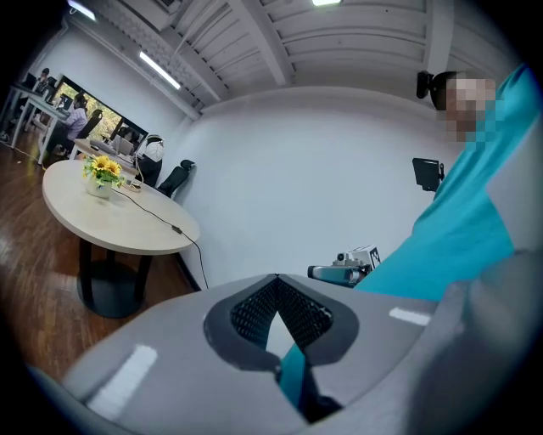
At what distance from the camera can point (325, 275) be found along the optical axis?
224mm

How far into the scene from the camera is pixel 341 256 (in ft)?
0.945

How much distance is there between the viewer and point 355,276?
21.1 centimetres
